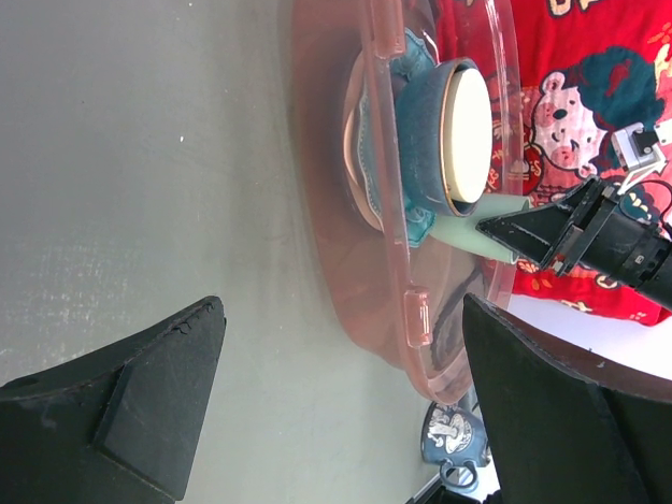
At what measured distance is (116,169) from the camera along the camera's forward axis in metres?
0.221

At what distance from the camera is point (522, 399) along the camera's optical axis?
97 mm

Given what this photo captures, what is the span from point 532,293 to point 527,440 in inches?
28.66

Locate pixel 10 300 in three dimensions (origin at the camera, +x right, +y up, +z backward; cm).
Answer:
(-14.4, -2.1, -18.5)

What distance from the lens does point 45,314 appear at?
0.644 ft

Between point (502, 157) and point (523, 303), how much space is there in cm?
44.4

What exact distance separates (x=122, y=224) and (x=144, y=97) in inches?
2.82

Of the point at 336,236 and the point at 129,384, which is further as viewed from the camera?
the point at 336,236

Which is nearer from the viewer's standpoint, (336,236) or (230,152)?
(230,152)

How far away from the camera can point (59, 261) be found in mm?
200

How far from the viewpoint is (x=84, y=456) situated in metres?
0.071

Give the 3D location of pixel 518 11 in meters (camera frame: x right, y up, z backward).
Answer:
(0.219, 0.288, -0.495)

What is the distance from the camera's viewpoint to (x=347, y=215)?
1.232 ft

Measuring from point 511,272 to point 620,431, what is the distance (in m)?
0.491

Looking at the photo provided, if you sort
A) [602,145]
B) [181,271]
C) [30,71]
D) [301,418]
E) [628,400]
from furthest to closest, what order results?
[602,145] > [301,418] > [181,271] > [30,71] > [628,400]

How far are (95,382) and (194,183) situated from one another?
0.202m

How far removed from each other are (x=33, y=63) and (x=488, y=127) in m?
0.352

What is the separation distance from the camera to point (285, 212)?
33.3 cm

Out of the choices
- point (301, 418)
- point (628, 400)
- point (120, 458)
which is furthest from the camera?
point (301, 418)

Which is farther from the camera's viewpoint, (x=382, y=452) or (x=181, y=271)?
(x=382, y=452)

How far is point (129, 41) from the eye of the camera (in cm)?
22.3

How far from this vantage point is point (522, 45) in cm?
51.0

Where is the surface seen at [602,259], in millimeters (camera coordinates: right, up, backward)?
(247, -7, -384)
